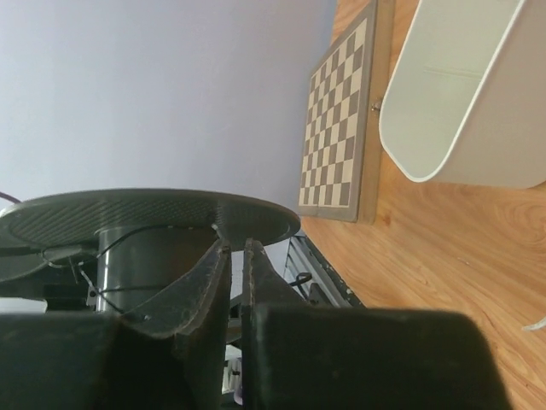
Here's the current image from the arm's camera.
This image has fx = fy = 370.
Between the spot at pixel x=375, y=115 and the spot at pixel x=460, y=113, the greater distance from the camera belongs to the spot at pixel x=375, y=115.
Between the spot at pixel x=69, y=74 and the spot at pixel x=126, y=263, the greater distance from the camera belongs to the spot at pixel x=69, y=74.
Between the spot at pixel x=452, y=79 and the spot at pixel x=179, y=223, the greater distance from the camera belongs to the spot at pixel x=452, y=79.
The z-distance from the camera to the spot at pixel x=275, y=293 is 3.5 inches.
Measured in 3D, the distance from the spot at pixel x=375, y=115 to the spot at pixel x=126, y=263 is 14.3 inches.
